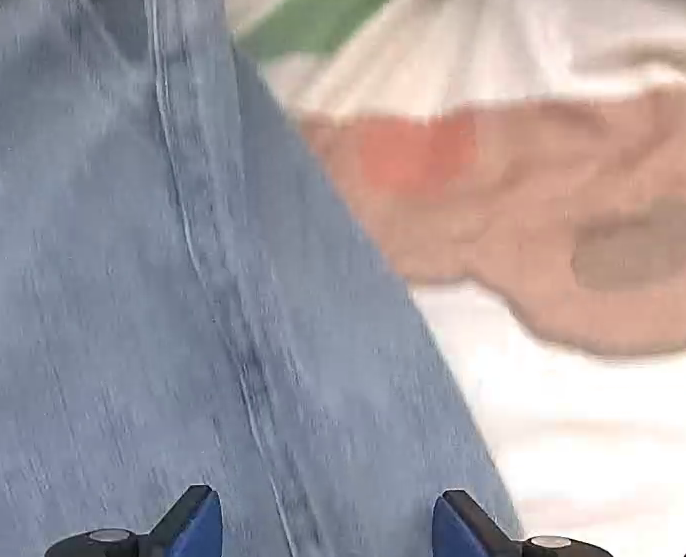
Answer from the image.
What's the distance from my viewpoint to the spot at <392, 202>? 0.198 m
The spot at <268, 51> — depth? 0.225 m
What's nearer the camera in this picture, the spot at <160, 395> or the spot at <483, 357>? The spot at <160, 395>
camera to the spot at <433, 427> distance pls 0.151 m
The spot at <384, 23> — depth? 0.216 m
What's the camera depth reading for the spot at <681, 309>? 0.167 m
